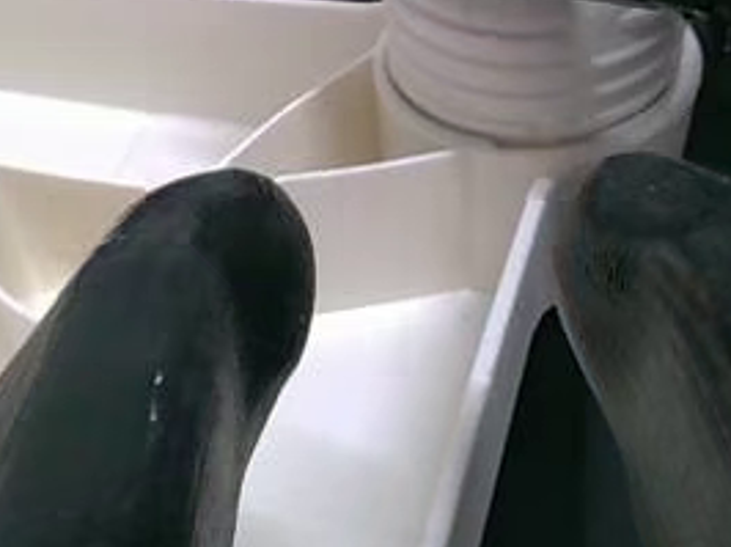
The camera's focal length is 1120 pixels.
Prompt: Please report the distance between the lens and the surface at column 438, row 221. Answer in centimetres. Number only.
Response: 16.6

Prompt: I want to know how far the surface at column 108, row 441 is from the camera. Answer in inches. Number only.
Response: 2.4

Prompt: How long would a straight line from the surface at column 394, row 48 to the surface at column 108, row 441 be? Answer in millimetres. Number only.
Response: 108

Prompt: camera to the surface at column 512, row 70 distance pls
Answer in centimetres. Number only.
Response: 14.9

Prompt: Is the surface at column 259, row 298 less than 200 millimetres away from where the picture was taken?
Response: Yes

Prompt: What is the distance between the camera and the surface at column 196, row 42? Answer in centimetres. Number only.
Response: 19.5

